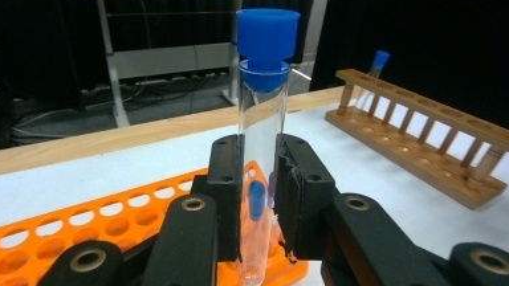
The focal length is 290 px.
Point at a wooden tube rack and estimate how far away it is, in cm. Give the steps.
Pixel: (461, 179)
Edge pixels: (337, 108), (492, 170)
Size in pixels = sqrt((492 - 337)^2 + (170 - 108)^2) = 167 px
Actual size: about 21.4 cm
Distance from the camera = focal length * actual size / size in pixels = 290 * 21.4 / 167 = 37.2 cm
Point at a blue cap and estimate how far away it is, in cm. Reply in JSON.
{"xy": [382, 54], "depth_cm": 38.9}
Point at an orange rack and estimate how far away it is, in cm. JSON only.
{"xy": [3, 258], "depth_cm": 19.2}
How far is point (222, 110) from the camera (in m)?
0.546
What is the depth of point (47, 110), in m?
1.767
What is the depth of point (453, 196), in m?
0.334
